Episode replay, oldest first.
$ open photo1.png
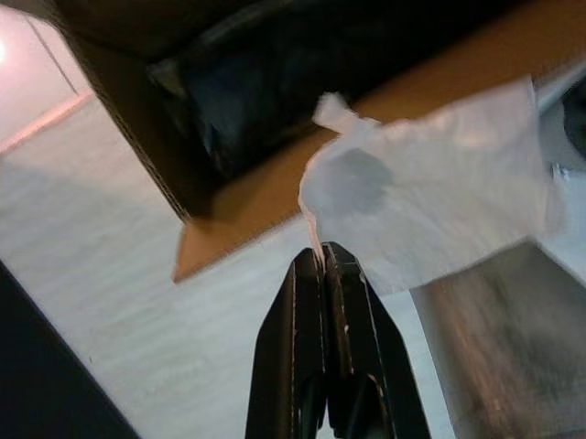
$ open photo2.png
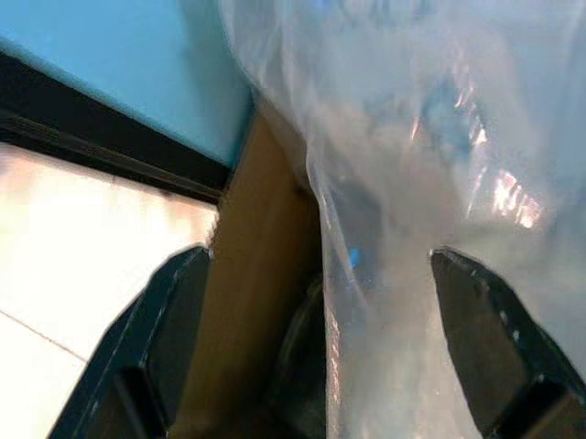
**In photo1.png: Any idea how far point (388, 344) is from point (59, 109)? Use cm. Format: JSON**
{"result_cm": 80.4}

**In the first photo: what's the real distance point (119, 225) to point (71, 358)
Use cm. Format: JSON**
{"result_cm": 37.5}

